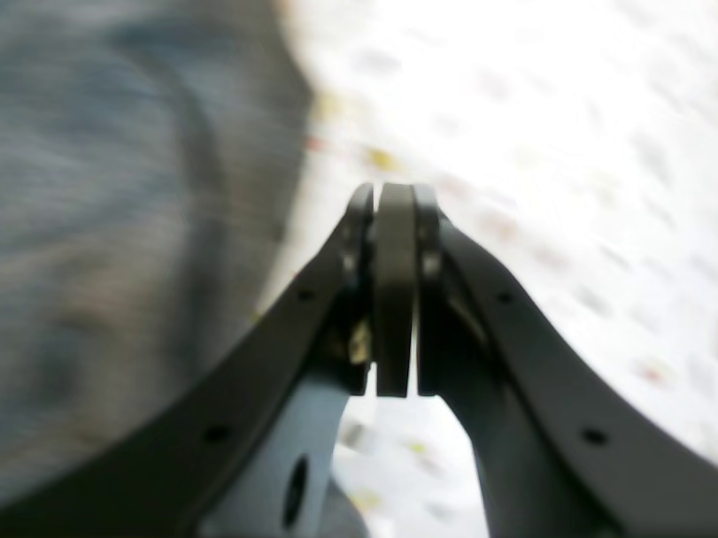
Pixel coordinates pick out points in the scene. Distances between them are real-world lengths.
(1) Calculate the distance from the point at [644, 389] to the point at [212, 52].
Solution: approximately 8.6 in
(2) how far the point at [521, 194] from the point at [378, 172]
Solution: approximately 2.3 in
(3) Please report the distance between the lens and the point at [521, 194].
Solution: approximately 7.4 in
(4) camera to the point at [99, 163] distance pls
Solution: approximately 7.7 in
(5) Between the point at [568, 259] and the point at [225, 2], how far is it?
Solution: approximately 6.6 in
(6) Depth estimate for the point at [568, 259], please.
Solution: approximately 7.4 in
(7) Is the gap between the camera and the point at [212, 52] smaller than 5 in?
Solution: no
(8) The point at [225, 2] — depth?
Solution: approximately 7.5 in
